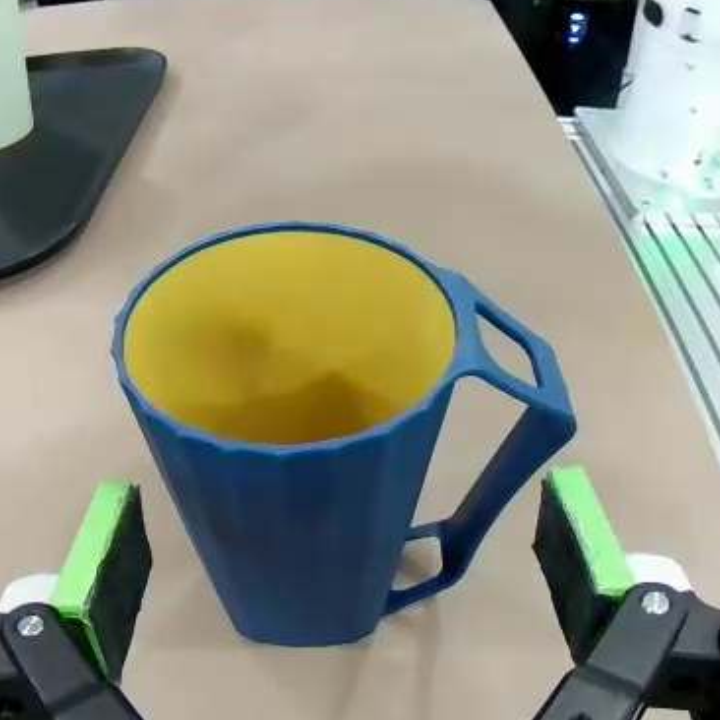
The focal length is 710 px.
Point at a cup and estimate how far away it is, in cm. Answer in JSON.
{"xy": [292, 357], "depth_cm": 20.5}
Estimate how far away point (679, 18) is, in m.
0.606
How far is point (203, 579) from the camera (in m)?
0.228
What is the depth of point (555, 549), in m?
0.120
